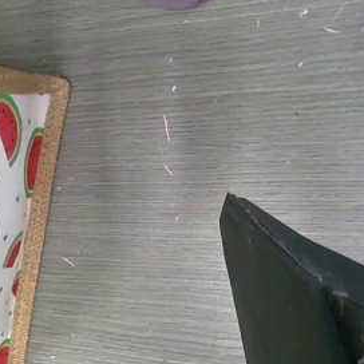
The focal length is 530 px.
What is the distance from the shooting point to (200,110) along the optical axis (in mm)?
324

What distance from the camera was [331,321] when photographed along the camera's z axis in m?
0.08

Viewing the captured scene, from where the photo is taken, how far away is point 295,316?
0.10 m

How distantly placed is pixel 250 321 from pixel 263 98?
209 millimetres

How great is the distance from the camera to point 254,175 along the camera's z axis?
0.32 metres

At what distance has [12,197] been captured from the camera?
314mm

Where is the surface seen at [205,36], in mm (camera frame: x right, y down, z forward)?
(14, -88, 318)

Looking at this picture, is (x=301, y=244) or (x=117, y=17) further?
(x=117, y=17)

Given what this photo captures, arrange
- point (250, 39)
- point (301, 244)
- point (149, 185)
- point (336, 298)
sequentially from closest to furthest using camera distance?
point (336, 298)
point (301, 244)
point (250, 39)
point (149, 185)

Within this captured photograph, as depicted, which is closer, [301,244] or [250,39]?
[301,244]

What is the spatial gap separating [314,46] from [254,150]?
68 millimetres

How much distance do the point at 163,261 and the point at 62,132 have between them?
0.11 meters

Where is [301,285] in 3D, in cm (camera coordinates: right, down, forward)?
(1.9, 1.7, 9.1)

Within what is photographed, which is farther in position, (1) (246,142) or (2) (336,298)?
(1) (246,142)

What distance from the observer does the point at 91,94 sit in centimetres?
33.8

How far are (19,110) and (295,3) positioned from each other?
0.567ft

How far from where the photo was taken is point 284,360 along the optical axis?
10.2 centimetres

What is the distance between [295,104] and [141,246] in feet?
0.42

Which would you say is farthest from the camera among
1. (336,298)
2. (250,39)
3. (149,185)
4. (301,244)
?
(149,185)

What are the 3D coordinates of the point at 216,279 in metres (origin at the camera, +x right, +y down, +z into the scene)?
(0.020, 0.059, 0.335)

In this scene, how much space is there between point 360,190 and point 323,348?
0.24 metres

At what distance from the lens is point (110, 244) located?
0.35 m

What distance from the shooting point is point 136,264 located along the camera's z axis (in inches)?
13.59
